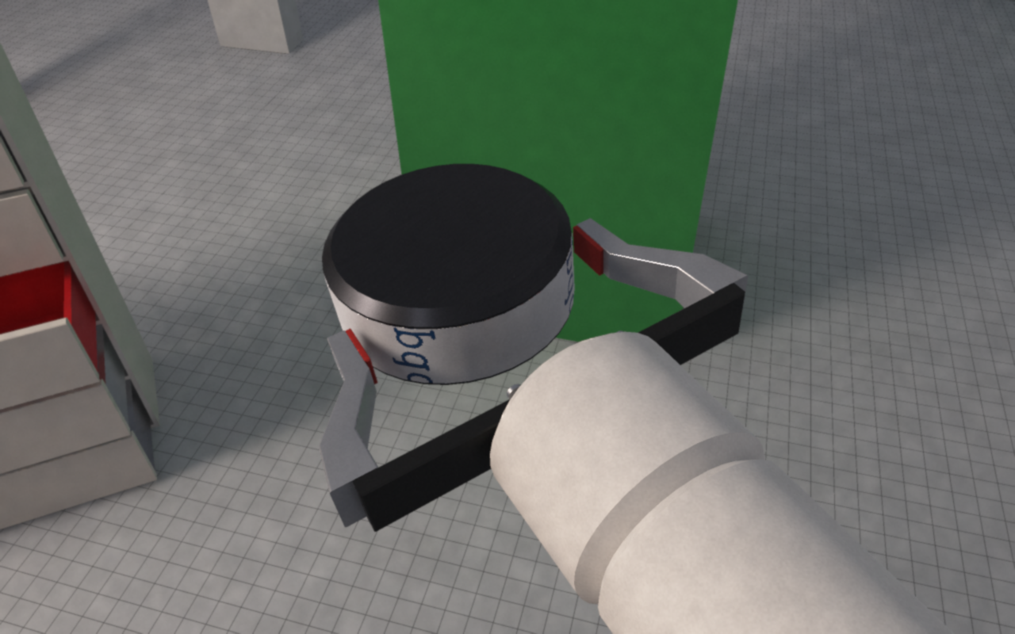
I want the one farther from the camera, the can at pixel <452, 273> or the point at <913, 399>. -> The point at <913, 399>
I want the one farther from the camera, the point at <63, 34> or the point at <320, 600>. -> The point at <63, 34>
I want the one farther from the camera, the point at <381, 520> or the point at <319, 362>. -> The point at <319, 362>
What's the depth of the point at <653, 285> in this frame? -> 267 millimetres
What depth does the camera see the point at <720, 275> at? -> 250 millimetres
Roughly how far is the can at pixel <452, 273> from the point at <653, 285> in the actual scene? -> 69 millimetres
